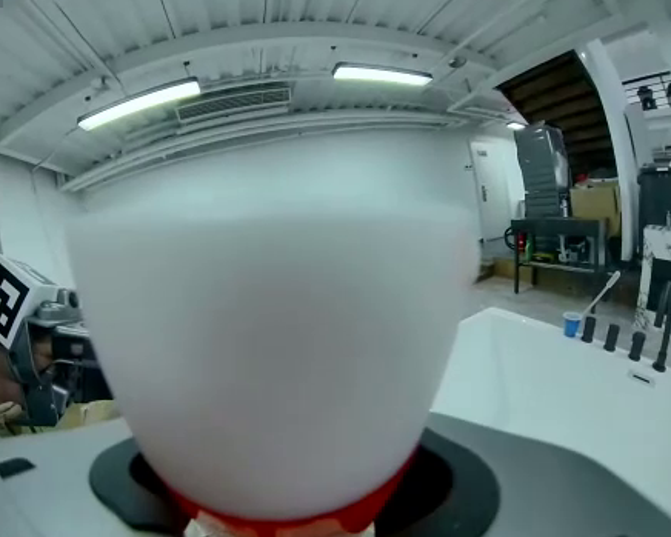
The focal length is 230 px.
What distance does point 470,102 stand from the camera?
317.3cm

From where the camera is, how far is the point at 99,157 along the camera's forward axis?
6.823ft

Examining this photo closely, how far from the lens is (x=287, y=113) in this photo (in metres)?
2.67

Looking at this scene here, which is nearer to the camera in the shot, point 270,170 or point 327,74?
point 327,74

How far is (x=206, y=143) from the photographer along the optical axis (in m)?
2.66

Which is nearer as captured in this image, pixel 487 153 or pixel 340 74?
pixel 340 74

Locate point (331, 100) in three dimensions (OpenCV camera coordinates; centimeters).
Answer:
(2.8, -244.2, 304.8)

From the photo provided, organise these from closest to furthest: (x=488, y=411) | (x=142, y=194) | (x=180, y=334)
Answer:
(x=180, y=334)
(x=488, y=411)
(x=142, y=194)

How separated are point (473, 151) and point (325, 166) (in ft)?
10.45

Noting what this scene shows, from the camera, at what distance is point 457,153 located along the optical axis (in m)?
4.17

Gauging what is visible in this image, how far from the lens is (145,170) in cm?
240.4

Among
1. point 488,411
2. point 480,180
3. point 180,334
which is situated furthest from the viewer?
point 480,180

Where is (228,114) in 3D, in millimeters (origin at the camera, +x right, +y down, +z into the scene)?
(-1182, -1859, 2303)

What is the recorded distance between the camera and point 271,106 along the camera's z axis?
246.5cm

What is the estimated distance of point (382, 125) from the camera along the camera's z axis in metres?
3.42

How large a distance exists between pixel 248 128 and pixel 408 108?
2623 millimetres

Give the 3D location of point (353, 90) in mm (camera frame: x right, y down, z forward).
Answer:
(331, -2459, 2857)

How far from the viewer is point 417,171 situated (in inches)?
152.22

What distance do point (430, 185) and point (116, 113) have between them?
4.42m

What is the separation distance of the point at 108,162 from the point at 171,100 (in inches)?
43.80

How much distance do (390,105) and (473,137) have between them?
2167 millimetres

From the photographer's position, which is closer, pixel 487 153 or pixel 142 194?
pixel 142 194

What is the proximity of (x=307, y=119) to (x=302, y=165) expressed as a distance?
2.154 feet
